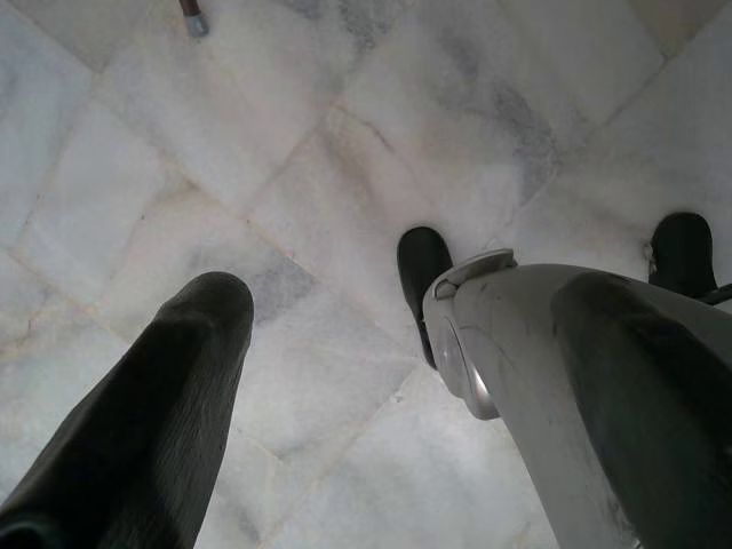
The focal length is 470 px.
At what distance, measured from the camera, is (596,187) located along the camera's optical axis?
1.897 feet

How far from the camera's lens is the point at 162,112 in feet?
1.962

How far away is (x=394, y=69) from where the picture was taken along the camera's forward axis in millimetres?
575

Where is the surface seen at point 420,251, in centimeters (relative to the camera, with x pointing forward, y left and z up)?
(58.4, -6.3, 3.0)

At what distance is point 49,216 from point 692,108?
83.5 centimetres

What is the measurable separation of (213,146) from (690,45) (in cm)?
59.7

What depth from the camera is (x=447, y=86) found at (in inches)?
22.59

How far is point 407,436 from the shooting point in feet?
2.049

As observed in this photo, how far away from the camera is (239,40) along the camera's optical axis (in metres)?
0.582

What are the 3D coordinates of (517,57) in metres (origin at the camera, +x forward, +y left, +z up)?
(0.565, -0.180, 0.265)

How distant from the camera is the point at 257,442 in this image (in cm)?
64.3

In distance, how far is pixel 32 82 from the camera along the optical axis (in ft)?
1.985

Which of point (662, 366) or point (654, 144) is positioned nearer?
point (662, 366)

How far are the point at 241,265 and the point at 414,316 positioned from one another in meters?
0.236

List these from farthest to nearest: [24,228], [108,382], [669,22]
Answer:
[24,228]
[669,22]
[108,382]

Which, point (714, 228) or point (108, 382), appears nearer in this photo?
point (108, 382)

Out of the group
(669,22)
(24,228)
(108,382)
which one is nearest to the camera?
(108,382)

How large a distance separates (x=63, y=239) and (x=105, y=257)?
64mm

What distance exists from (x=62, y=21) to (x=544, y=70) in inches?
24.08

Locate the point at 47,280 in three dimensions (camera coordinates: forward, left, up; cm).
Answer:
(63.6, 44.2, -0.8)

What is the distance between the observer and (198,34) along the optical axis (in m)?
0.578

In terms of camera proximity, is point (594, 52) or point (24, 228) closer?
point (594, 52)

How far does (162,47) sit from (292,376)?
457 millimetres
